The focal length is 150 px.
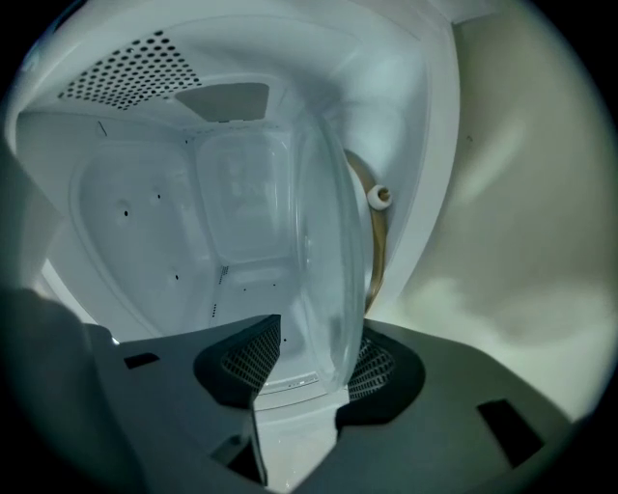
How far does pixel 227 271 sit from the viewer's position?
12.36 inches

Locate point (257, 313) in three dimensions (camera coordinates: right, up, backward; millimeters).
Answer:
(-96, -125, -248)

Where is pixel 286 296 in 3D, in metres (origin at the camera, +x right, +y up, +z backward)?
(-0.046, -0.104, -0.285)

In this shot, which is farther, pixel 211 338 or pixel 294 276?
pixel 294 276

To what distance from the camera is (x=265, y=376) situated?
7.7 cm

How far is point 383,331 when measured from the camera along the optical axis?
0.063 metres

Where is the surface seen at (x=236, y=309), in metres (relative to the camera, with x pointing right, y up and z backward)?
(-0.138, -0.121, -0.248)

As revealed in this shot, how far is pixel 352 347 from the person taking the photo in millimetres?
58

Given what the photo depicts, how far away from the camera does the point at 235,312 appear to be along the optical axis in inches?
9.53

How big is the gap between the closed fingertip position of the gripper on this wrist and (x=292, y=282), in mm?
206

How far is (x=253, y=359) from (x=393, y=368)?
7.0 centimetres

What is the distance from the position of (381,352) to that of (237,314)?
0.260 metres

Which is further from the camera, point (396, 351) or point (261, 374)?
point (261, 374)

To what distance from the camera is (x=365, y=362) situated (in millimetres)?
62

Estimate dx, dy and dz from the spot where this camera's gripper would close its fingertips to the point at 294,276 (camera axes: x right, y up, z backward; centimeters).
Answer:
(-2.4, -1.5, -20.8)

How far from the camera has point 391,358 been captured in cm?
4.8

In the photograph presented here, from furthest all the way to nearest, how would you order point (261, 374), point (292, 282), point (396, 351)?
1. point (292, 282)
2. point (261, 374)
3. point (396, 351)

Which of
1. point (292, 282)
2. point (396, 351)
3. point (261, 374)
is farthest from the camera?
point (292, 282)

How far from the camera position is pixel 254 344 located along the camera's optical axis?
6.5cm

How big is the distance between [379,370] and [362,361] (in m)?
0.011

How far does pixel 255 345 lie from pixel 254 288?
25.3 cm

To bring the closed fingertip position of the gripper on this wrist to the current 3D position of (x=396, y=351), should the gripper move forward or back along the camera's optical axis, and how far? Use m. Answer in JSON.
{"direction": "back", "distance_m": 0.057}

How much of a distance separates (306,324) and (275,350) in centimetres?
14.7

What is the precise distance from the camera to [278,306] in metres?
0.265

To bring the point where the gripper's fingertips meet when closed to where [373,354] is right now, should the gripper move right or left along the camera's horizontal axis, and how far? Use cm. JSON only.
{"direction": "right", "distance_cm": 3.8}

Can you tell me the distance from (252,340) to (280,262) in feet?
0.927
